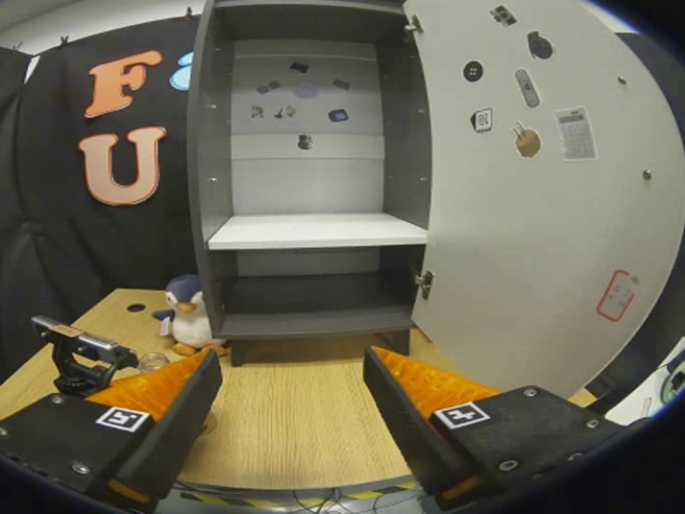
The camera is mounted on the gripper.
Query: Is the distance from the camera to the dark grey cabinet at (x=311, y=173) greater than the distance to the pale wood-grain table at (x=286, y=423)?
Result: yes
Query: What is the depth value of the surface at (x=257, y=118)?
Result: 620 mm
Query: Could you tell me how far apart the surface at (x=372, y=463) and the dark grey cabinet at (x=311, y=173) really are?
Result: 706 mm
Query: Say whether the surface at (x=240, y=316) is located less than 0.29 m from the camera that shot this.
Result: no
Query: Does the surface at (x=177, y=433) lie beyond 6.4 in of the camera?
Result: no
